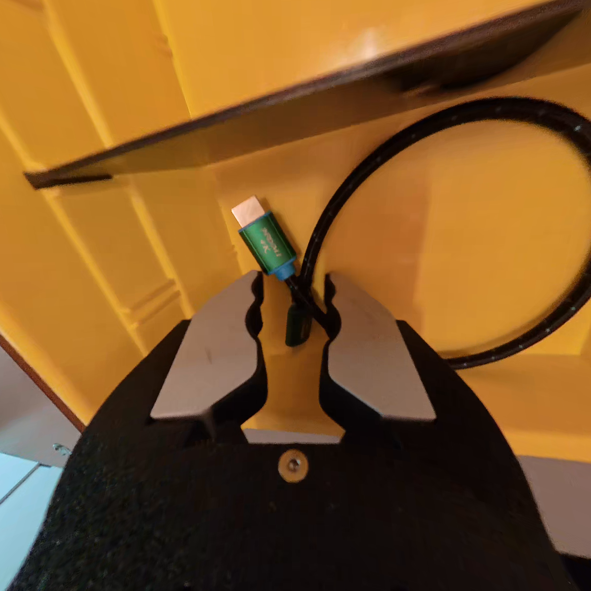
- From the camera, how far is the yellow bin at (479, 243)?
a. 10.2 in b. 48.7 in c. 22.2 in d. 4.6 in
- d. 4.6 in
- What's the depth of the point at (124, 416) in this frame?
a. 3.9 in b. 2.4 in
- b. 2.4 in
- Depth to the point at (578, 331), please.
a. 9.2 in b. 5.0 in
- b. 5.0 in
- Need to know if the point at (516, 437) is further from the camera than the point at (126, 119).
a. Yes b. No
- a. Yes
- how far away is the point at (69, 76) from the camera in this shot
a. 6.0 in b. 2.9 in
- b. 2.9 in
- Let me know the depth of the point at (98, 302).
a. 1.6 in b. 3.2 in c. 6.5 in
- b. 3.2 in
- Quick one: depth of the point at (122, 287)?
a. 3.4 in b. 5.4 in
- a. 3.4 in
